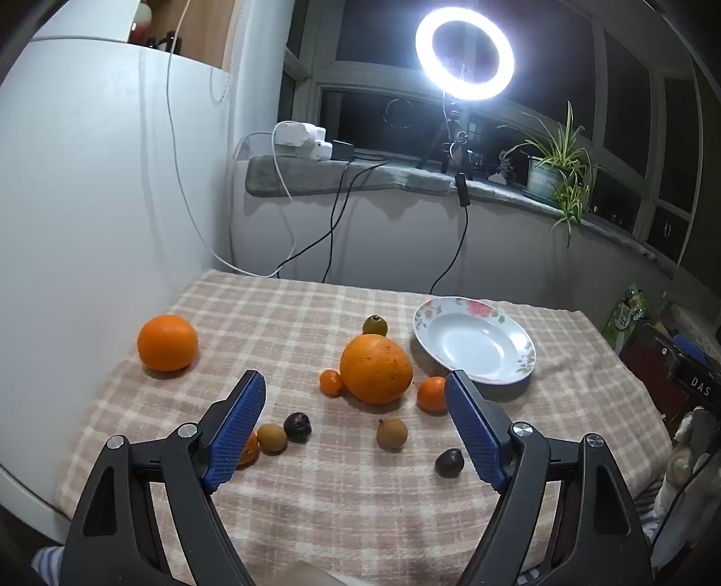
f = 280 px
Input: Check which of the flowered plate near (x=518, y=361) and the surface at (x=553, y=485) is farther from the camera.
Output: The flowered plate near (x=518, y=361).
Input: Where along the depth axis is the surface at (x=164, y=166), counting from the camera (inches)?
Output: 11.7 in.
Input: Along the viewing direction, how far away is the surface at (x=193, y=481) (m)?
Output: 0.050 m.
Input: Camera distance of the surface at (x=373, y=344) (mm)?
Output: 263 mm.
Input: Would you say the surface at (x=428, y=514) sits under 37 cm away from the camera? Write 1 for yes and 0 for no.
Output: 1
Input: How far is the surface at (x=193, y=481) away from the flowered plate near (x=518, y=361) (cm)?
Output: 36.6 cm.
